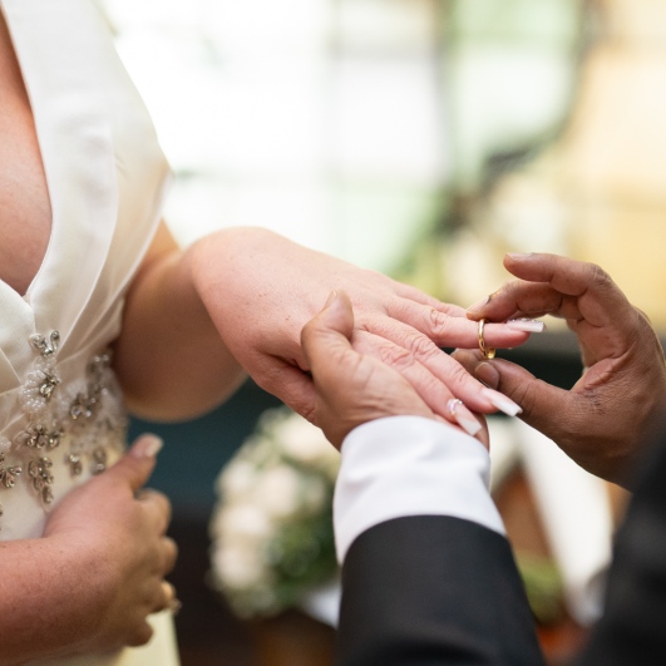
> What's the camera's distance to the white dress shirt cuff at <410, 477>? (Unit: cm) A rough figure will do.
75 centimeters.
